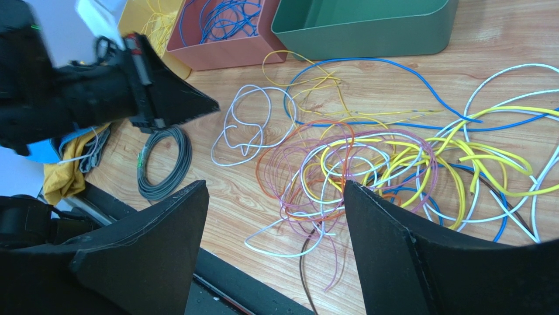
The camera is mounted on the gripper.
Q1. how far away is pixel (507, 214) from pixel (235, 201)
[centimeters] Leave out the unit.
A1. 26.6

Q2. What is the depth value of pixel (415, 257) in centimeters? Leave out the unit.
A2. 7.2

Q3. What is the depth separation between pixel (507, 214) and pixel (96, 75), the farther of the two in centimeters? Leave out the unit.
A3. 5.0

Q4. Which of pixel (164, 250) or pixel (105, 159) is the shorter distance from the camera?
A4. pixel (164, 250)

Q5. Along the viewing direction, how far away is pixel (235, 201) in centimeters? Leave out the unit.
A5. 35.2

